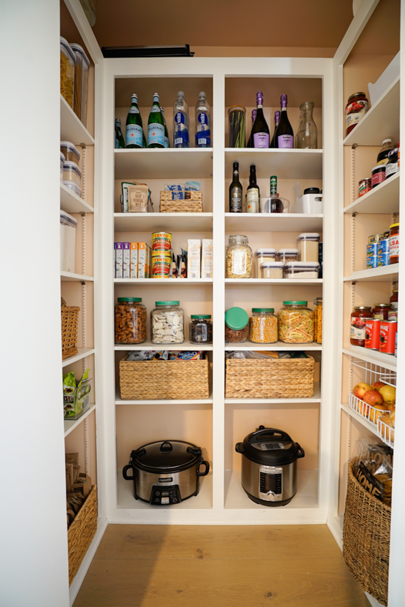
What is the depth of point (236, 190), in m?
1.60
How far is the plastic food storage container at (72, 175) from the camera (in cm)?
122.6
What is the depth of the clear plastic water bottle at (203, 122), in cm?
154.1
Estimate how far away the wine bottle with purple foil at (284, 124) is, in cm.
156.8
